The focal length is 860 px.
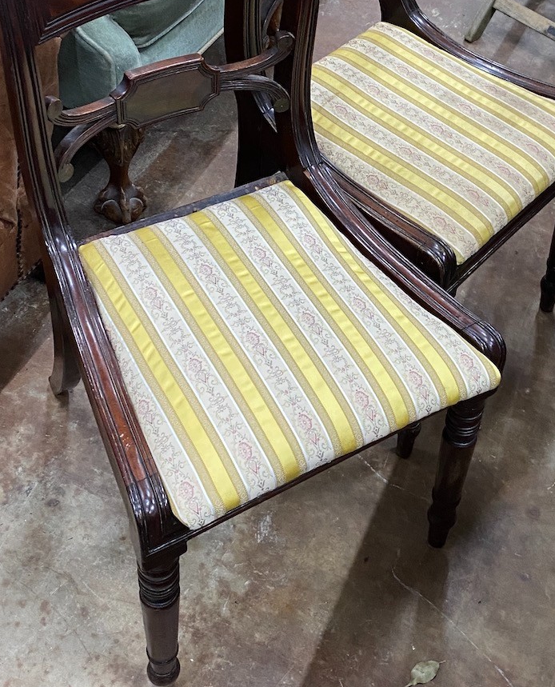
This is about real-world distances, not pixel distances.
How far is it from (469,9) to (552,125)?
1.16 metres

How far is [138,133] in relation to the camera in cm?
166

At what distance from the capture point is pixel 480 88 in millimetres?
1461

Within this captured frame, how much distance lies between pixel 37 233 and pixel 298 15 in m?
0.45

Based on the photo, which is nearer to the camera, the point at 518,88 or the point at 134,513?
the point at 134,513

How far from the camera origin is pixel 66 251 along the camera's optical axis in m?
1.15

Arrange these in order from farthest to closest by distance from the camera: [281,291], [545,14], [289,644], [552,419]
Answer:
[545,14], [552,419], [289,644], [281,291]

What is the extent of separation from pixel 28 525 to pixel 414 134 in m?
0.91

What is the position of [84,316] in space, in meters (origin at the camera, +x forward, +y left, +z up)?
(1.12, 0.24, 0.04)

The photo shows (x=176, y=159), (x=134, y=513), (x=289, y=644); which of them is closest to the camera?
(x=134, y=513)

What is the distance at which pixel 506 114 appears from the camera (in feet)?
4.67

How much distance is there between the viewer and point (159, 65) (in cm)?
104

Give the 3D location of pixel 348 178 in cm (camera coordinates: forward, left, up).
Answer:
(133, -11, 26)

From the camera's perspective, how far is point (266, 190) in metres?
1.29

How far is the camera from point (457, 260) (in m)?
1.26

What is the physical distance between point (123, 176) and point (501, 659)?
1.14 m

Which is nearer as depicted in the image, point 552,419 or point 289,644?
point 289,644

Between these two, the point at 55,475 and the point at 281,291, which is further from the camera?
the point at 55,475

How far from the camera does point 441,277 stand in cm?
126

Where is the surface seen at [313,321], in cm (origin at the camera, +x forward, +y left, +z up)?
(114, -5, 3)

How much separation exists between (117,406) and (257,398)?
0.17 meters

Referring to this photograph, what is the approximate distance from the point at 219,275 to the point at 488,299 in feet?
2.70

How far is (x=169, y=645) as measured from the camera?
1.21 metres
